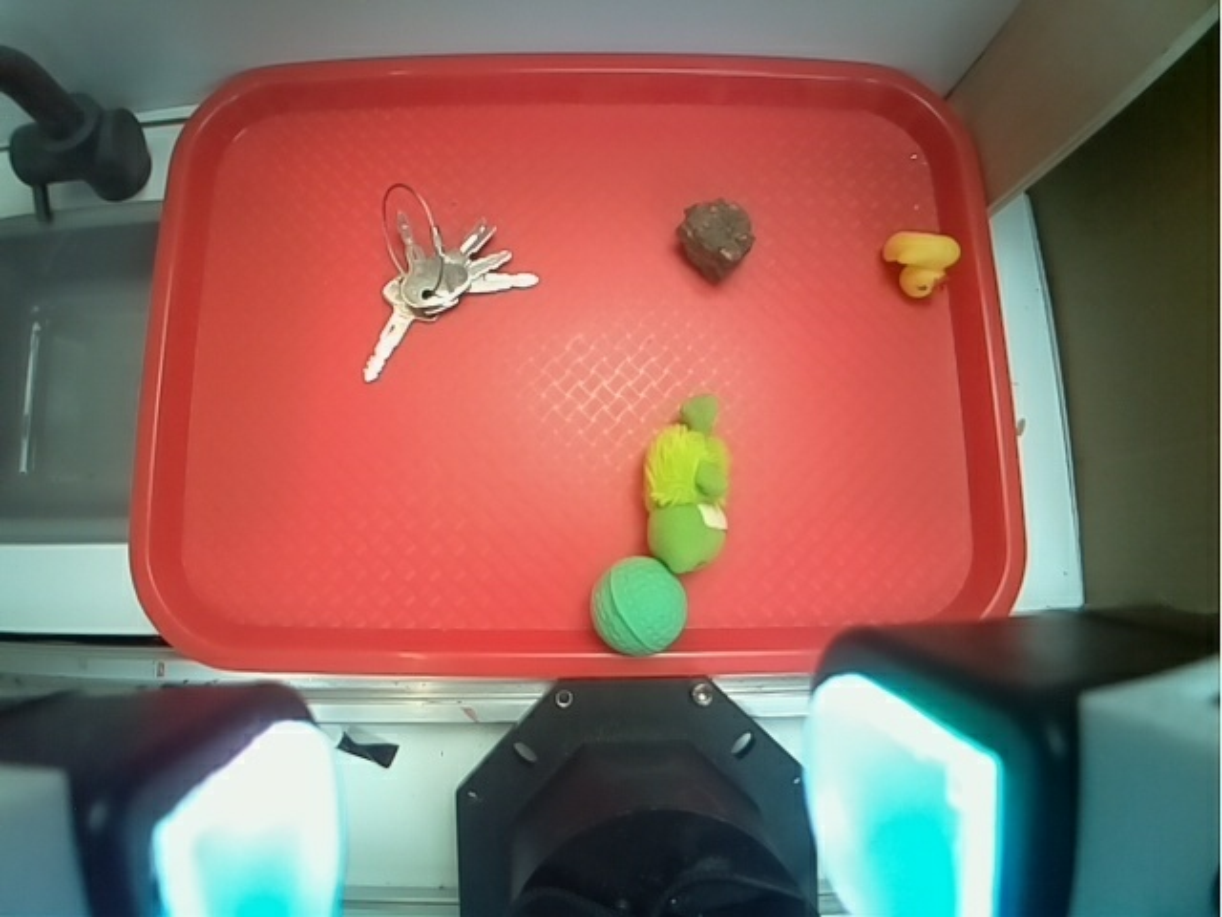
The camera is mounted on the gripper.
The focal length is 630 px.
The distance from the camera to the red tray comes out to 11.4 in.
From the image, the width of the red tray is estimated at 15.7 in.
